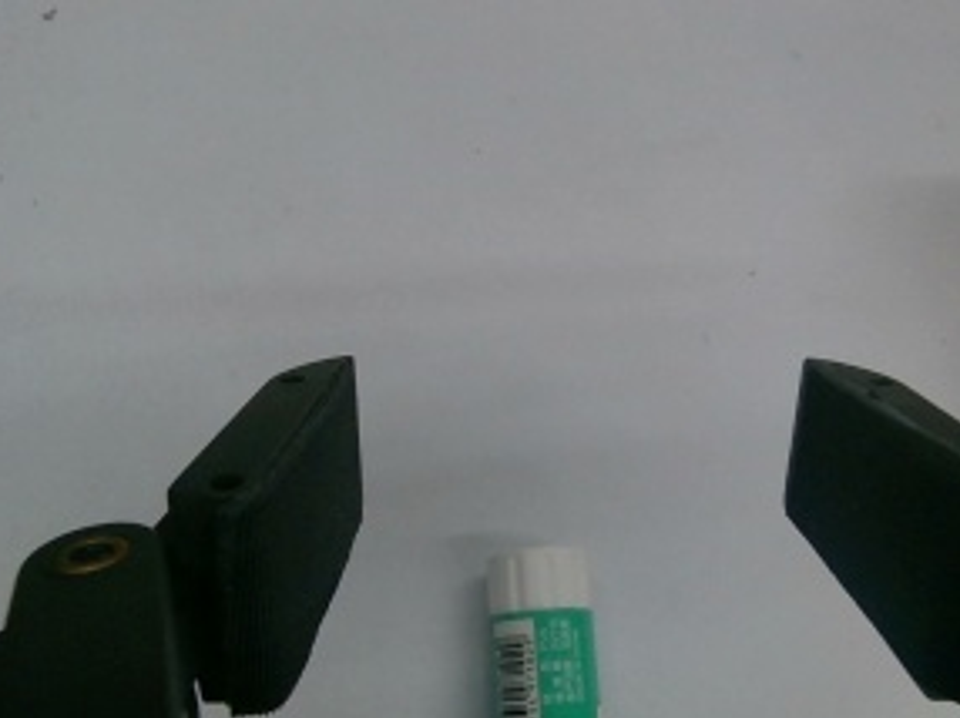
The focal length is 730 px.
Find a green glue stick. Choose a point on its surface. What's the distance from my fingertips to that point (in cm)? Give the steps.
Where the fingertips would meet: pixel (592, 451), depth ≈ 11.4 cm
Green glue stick: pixel (538, 578), depth ≈ 16.8 cm
Forward = object depth - fingertip depth = 16.8 - 11.4 = 5.4 cm
Right of the fingertips ≈ -0.8 cm
Down from the fingertips ≈ 3.3 cm
Distance = √(forward² + right² + down²) = √(5.4² + (-0.8)² + 3.3²) = 6.4 cm
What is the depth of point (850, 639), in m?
0.204
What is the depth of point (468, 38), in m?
0.250
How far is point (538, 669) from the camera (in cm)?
16.0
